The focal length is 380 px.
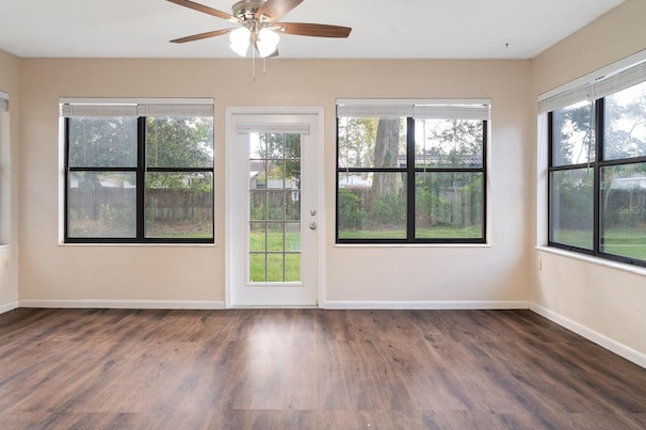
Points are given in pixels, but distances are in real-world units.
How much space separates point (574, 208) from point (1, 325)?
17.8 ft

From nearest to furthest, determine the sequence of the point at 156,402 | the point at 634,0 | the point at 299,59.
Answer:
the point at 156,402, the point at 634,0, the point at 299,59

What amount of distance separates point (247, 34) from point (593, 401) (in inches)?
121

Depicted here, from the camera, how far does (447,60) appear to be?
4049 mm

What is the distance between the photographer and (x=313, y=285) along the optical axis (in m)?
4.14

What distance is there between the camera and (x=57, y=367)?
2.66 m

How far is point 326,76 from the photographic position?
13.2 ft

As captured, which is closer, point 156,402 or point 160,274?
point 156,402

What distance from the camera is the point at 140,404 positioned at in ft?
7.24

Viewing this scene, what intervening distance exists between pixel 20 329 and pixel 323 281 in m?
2.83

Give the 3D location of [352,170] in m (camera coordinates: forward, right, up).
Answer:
(4.13, 0.32, 0.49)

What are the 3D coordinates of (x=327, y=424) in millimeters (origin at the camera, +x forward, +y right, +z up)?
(2049, 24, -1114)

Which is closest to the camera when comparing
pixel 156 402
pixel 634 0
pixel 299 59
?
pixel 156 402

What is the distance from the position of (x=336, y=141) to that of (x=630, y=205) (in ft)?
8.48

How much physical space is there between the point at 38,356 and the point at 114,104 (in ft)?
8.33

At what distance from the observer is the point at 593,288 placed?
3.25 meters

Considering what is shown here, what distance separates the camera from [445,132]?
13.7 ft

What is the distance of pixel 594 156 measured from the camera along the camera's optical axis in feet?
10.8

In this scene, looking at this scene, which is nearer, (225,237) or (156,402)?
(156,402)

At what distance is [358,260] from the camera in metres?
4.10

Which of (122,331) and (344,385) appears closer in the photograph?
(344,385)

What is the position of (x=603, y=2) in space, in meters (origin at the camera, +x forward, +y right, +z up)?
(2.90, 2.12, 1.61)

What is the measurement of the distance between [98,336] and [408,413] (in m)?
2.64
